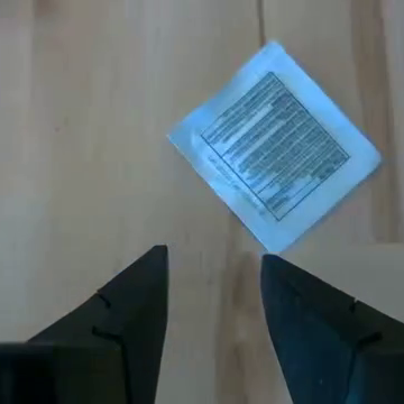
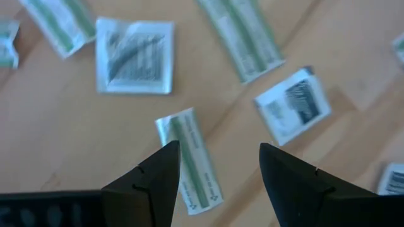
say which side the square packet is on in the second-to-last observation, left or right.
right

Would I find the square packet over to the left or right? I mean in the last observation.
right

